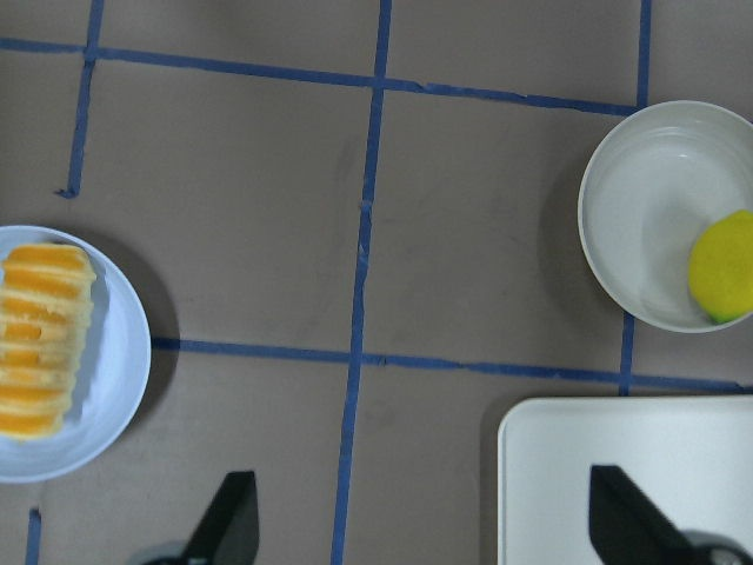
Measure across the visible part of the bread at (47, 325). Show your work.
Actual size ~ 14.7 cm
Endpoints: (47, 244), (47, 436)
Size in the image = 436 - 244 = 192 px
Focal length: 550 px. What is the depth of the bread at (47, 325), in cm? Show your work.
Depth = focal length * actual size / size in the image = 550 * 14.7 / 192 = 42.1 cm
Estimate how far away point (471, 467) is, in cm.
46.3
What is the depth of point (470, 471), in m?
0.463
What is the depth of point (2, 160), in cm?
44.4
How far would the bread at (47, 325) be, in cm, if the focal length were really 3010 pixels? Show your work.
Depth = focal length * actual size / size in the image = 3010 * 14.7 / 192 = 230.5 cm
